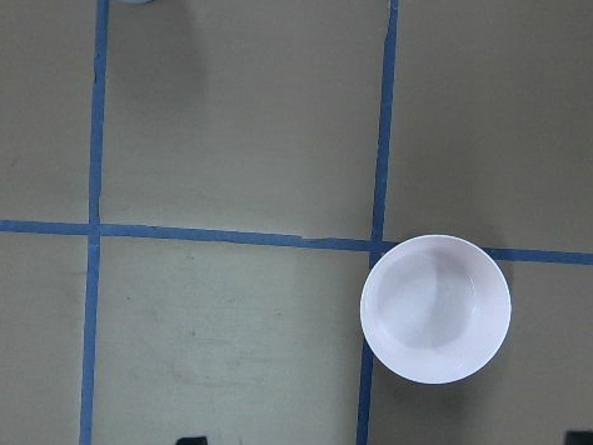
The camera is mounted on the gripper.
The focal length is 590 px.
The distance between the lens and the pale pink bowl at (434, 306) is 49.1 cm.
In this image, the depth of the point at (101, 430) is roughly 52.3 cm.
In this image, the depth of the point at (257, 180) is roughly 50.0 cm.
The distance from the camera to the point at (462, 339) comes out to 48.4 cm.
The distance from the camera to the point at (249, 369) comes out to 51.0 cm.
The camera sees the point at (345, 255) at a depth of 49.8 cm.
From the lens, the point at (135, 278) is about 51.2 cm away.
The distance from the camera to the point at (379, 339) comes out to 47.6 cm.
